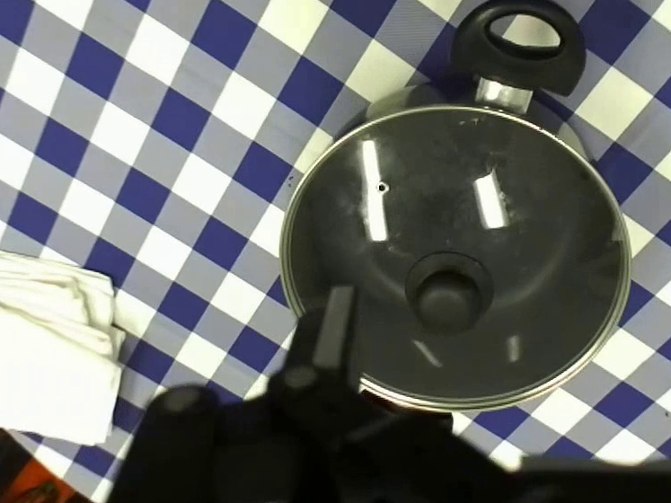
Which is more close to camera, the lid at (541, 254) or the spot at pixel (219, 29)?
lid at (541, 254)
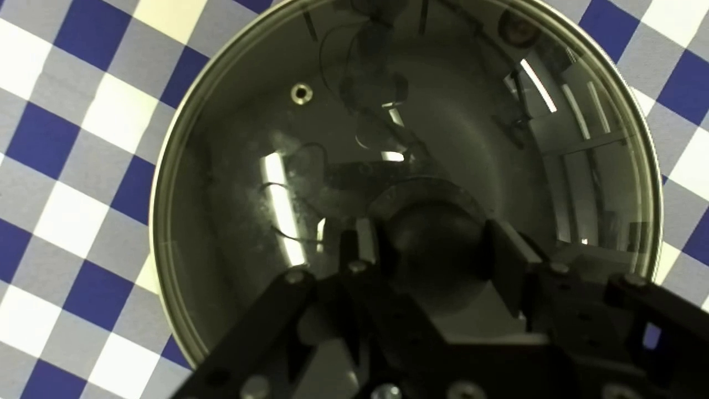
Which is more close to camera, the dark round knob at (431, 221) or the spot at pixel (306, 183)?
dark round knob at (431, 221)
